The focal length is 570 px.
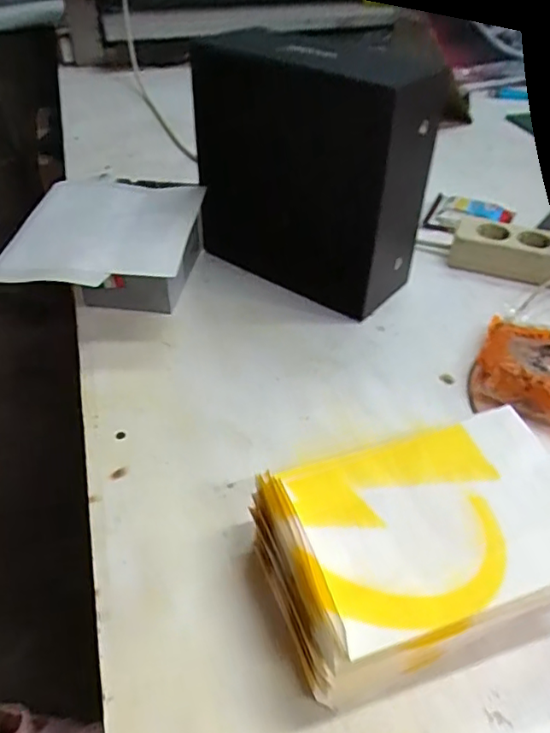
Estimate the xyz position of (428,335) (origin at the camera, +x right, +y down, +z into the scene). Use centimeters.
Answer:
(15.2, -3.1, 57.0)

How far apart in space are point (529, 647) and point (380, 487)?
13.2 cm

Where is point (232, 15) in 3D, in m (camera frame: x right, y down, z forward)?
(-0.078, -0.650, 1.066)

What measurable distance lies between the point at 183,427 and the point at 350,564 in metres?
0.216

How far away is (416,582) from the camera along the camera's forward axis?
31.0 centimetres

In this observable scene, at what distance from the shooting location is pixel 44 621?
3.737 feet

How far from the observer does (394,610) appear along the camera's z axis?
0.298 m

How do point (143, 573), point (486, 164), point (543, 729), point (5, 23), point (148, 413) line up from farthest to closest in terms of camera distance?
point (5, 23), point (486, 164), point (148, 413), point (143, 573), point (543, 729)

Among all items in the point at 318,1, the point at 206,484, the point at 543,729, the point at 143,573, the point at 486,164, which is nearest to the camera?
the point at 543,729

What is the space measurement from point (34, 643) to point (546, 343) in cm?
106.7

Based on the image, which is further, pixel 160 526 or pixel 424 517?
pixel 160 526

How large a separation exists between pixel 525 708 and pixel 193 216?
48.3 centimetres

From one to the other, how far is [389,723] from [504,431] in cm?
18.9

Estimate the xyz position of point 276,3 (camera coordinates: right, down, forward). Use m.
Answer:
(0.002, -0.636, 1.008)

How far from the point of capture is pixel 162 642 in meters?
0.354

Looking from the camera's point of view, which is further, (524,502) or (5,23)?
(5,23)

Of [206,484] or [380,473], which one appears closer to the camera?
[380,473]

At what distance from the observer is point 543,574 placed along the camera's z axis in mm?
310

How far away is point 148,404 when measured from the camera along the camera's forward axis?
51.3 centimetres

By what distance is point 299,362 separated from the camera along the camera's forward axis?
0.541 metres

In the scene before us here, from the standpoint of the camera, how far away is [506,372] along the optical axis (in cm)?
49.5

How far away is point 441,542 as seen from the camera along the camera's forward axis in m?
0.327

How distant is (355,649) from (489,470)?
0.469 ft
